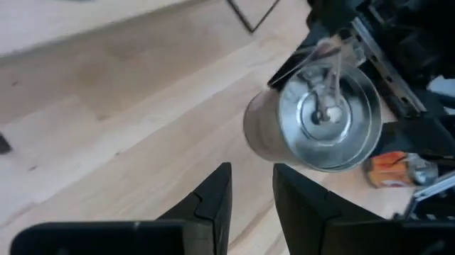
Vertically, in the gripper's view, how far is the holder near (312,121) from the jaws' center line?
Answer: 5mm up.
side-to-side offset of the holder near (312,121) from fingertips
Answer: 49mm to the right.
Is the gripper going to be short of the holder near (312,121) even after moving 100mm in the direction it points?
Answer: No.
